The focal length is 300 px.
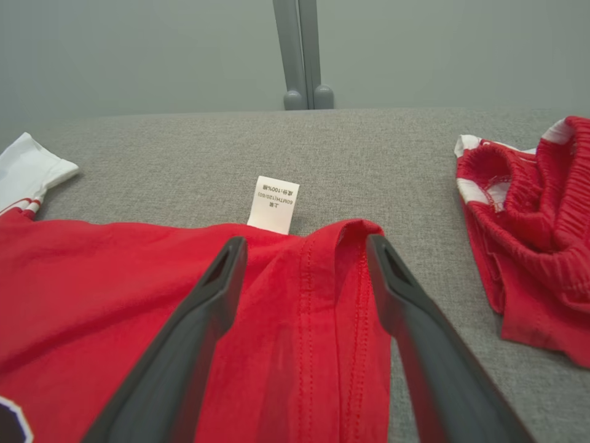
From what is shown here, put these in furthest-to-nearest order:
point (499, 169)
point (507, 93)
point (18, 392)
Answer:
point (507, 93) > point (499, 169) > point (18, 392)

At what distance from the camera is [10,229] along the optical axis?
0.648 feet

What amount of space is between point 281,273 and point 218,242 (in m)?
0.047

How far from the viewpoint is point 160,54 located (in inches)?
21.21

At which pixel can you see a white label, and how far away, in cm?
(273, 205), 17.5 cm

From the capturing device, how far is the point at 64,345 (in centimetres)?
14.9

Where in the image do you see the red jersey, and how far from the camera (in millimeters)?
(87, 289), 167 millimeters

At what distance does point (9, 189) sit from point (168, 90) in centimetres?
41.7

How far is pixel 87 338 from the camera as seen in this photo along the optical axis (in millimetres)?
149

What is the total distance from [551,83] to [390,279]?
2.071 ft

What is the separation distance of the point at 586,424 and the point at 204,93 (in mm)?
644

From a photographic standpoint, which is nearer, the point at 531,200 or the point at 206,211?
the point at 531,200

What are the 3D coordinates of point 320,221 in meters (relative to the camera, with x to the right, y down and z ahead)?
(0.016, 0.000, 0.191)

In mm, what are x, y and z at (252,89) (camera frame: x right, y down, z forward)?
(-78, -247, 563)

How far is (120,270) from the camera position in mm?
173

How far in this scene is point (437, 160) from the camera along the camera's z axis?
8.80 inches

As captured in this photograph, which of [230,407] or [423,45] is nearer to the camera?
[230,407]

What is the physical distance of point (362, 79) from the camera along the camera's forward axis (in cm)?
54.8

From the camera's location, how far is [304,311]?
0.148 metres
